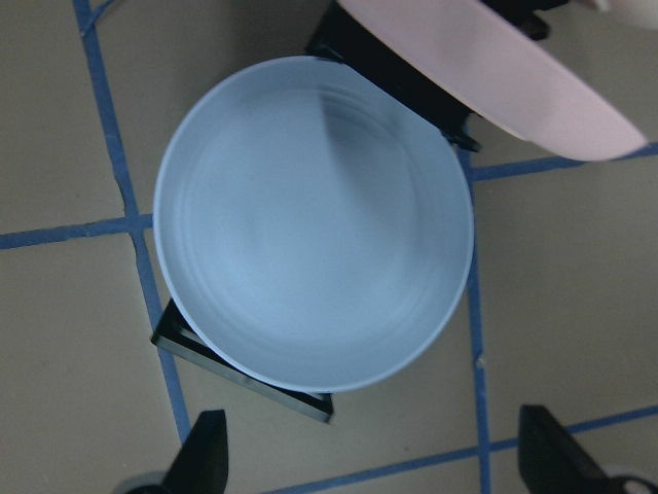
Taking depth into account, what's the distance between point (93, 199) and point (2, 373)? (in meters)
approximately 0.14 meters
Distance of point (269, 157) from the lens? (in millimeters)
approximately 306 millimeters
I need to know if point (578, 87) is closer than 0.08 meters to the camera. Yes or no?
no
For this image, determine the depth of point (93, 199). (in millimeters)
approximately 312 millimeters
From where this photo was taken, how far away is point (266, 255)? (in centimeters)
approximately 32 centimeters
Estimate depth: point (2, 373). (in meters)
approximately 0.32 meters
